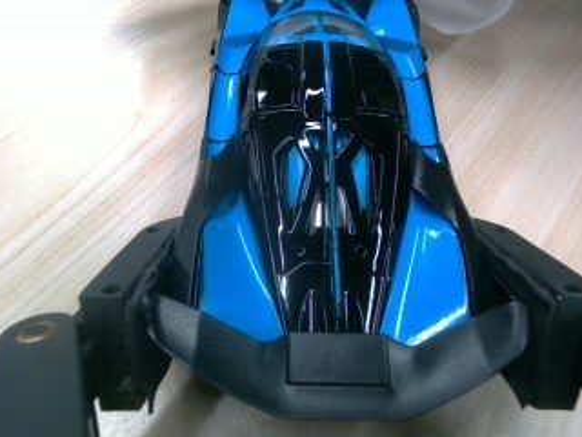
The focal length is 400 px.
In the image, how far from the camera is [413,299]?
70 millimetres

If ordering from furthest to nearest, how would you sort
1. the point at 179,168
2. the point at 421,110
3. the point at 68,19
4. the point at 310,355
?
the point at 68,19, the point at 179,168, the point at 421,110, the point at 310,355

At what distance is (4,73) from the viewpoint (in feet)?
0.481

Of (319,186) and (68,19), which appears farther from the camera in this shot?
(68,19)

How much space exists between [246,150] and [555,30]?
0.523 feet

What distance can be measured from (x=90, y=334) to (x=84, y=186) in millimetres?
74

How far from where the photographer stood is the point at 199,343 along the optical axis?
62 millimetres

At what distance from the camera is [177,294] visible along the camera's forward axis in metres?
0.070

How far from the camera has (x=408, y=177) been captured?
0.082 m

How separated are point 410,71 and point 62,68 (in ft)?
0.420

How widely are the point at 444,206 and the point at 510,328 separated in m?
0.026

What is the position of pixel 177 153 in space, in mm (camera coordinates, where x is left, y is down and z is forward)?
(37, -21, 129)

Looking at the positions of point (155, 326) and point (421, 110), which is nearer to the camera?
point (155, 326)

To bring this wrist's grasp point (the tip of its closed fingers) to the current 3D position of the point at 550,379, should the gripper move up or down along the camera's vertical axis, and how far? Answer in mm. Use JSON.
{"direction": "down", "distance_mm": 18}

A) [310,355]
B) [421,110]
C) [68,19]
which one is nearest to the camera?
[310,355]

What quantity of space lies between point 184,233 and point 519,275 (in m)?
0.061

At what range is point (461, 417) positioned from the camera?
0.301 feet

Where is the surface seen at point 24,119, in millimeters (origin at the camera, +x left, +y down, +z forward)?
(93, -35, 135)

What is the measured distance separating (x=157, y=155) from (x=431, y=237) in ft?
0.300

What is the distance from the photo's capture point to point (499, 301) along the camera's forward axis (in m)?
0.074

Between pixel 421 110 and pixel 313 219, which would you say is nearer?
pixel 313 219

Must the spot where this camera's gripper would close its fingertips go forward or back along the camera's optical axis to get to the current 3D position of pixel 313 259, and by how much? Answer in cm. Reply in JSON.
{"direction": "back", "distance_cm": 4.1}

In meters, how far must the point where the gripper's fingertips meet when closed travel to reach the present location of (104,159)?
0.075

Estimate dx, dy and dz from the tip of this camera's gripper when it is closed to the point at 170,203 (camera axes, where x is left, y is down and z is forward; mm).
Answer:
(44, -12, 6)

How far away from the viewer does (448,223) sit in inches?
3.04

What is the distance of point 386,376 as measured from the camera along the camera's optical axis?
6.1cm

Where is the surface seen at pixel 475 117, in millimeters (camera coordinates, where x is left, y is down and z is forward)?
(-65, -36, 140)
